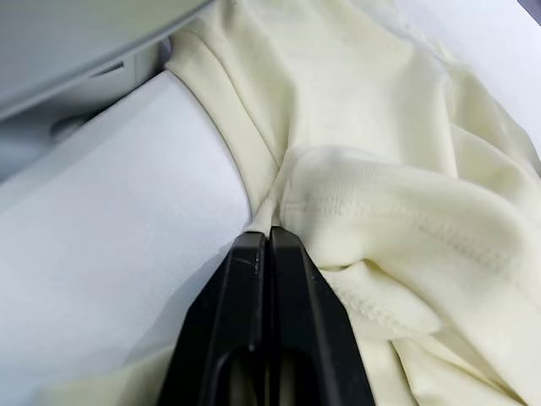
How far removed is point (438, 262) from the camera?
0.075 meters

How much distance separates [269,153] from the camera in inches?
4.28

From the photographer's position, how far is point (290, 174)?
10.0cm

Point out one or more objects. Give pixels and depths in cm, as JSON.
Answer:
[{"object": "cloth", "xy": [288, 191], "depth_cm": 9.6}]

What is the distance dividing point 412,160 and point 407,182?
6.5 centimetres

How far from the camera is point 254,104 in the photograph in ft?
0.372

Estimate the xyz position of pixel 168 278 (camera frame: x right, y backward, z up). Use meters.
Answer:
(-0.033, -0.084, -0.020)

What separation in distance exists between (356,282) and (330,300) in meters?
0.020

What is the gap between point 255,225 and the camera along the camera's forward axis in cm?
9.5

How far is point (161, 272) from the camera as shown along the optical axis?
8.4 cm

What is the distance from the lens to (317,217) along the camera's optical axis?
0.085 metres

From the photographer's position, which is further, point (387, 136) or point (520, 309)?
point (387, 136)

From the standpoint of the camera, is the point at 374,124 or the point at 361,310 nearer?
the point at 361,310

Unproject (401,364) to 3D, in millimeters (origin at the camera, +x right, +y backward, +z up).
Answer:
(43, -83, -48)

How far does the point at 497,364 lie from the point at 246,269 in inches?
2.98

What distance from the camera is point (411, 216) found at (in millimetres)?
79

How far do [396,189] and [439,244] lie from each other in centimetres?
2.0

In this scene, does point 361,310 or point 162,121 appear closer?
point 361,310
